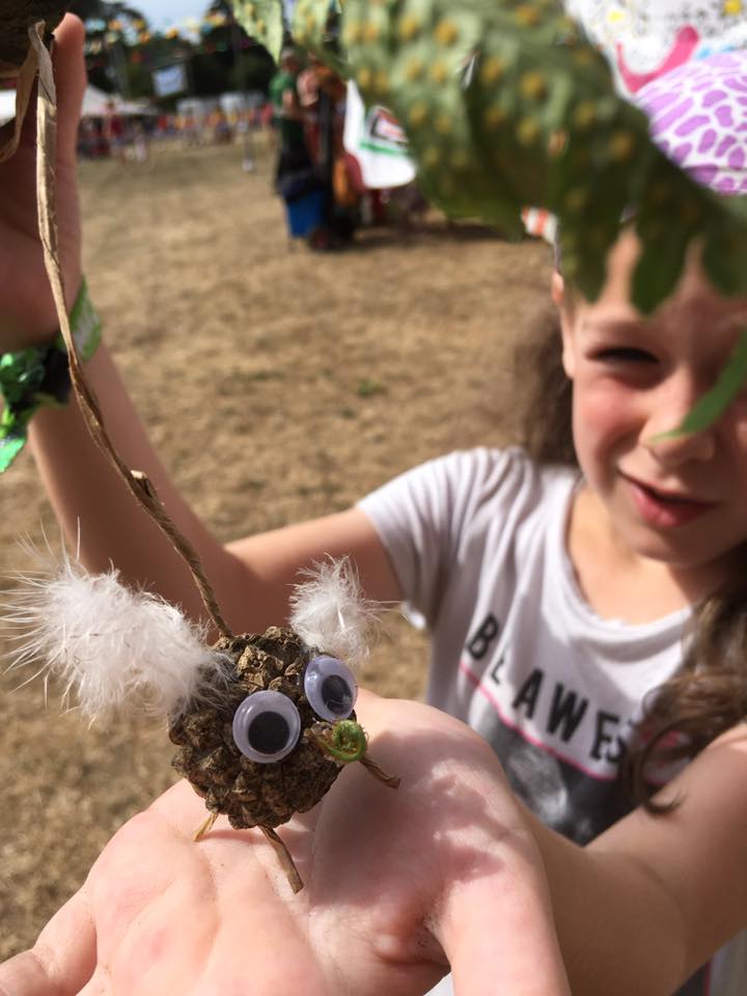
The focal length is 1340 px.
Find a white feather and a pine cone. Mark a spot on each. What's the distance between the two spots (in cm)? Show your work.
White feather: at (334, 611), depth ≈ 29.4 cm
Pine cone: at (223, 753), depth ≈ 26.7 cm
Difference in the image plane ≈ 3.4 cm
Depth difference = 29.4 − 26.7 = 2.7 cm
Total distance = √(difference in the image plane² + depth difference²) = √(3.4² + 2.7²) = 4.3 cm
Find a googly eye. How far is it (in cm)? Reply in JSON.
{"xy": [266, 726], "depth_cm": 26.5}
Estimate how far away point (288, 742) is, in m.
0.27
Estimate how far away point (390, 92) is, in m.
0.20
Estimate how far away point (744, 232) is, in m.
0.20
